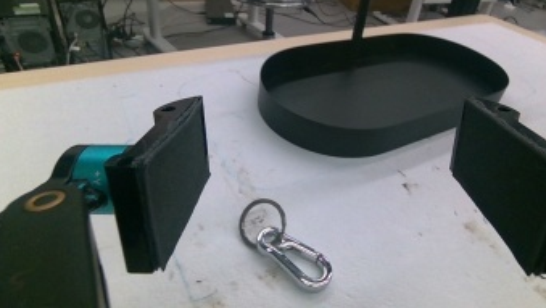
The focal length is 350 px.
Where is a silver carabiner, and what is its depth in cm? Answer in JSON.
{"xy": [277, 242], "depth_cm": 21.3}
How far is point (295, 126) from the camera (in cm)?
28.5
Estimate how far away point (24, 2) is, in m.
1.194
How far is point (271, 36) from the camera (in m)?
1.331
